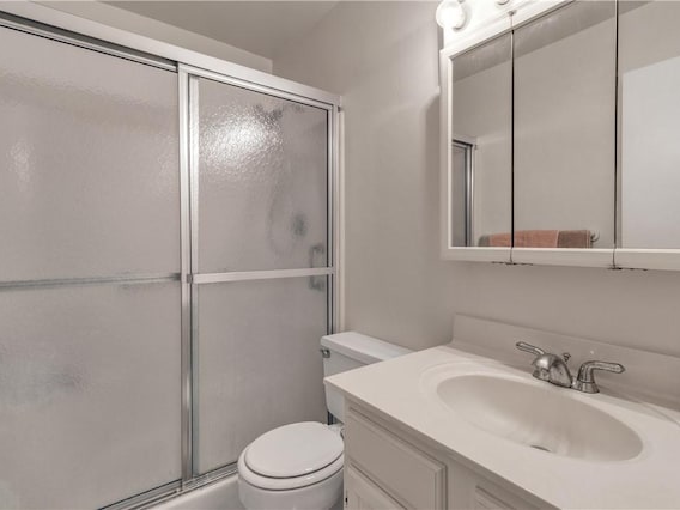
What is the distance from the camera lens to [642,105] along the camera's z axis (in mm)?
858

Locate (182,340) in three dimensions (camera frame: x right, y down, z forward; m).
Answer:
(-0.64, 0.35, 1.48)

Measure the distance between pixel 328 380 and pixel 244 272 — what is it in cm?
78

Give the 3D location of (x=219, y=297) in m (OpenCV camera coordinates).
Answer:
(-0.52, 0.18, 1.57)

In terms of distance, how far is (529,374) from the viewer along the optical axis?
1.04m

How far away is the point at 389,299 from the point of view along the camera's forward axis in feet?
5.33

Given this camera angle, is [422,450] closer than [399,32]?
Yes

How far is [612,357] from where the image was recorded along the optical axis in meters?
0.94

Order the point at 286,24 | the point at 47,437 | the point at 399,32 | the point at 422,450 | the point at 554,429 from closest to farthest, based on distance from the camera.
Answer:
the point at 422,450
the point at 554,429
the point at 47,437
the point at 399,32
the point at 286,24

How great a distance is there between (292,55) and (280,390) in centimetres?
196

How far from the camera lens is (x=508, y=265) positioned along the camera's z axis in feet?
3.88

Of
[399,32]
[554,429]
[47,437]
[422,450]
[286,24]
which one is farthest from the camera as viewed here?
[286,24]

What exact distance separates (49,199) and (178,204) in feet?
1.33

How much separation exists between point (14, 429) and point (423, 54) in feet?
6.47

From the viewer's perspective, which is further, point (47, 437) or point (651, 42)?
point (47, 437)

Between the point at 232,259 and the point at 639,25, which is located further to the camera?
the point at 232,259

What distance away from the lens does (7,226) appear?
116 cm

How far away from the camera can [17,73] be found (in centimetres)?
116

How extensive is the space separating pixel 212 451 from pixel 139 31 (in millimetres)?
2213

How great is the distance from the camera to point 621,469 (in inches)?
24.3

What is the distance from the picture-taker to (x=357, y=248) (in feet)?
5.89

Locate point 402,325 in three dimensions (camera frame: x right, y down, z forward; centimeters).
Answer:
(27, 30, 156)

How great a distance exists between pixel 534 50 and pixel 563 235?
546 mm
